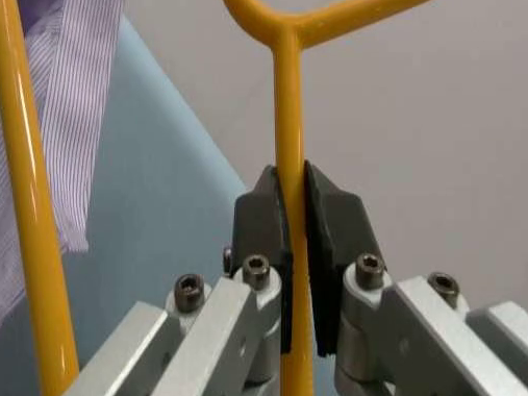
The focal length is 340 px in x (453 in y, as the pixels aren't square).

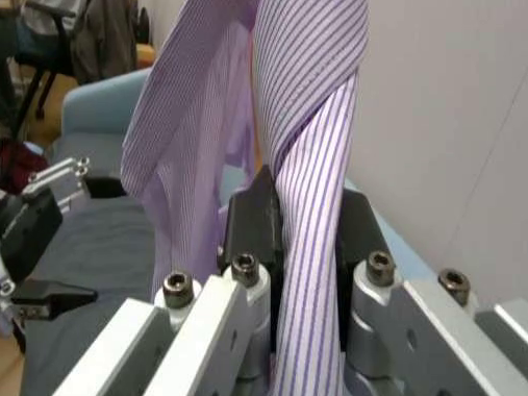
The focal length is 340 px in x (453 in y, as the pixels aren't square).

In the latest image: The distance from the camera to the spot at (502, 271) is 580 mm.
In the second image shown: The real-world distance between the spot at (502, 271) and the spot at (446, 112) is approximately 240 mm.
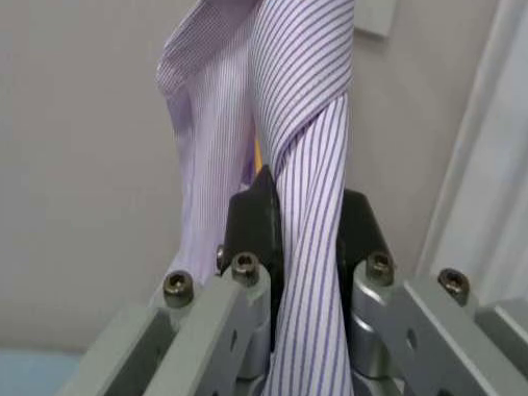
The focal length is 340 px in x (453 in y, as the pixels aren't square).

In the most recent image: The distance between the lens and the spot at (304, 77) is 123 mm.
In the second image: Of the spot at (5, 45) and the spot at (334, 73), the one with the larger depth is the spot at (5, 45).
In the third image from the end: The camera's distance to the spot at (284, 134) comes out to 131 mm.
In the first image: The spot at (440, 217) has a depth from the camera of 679 mm.
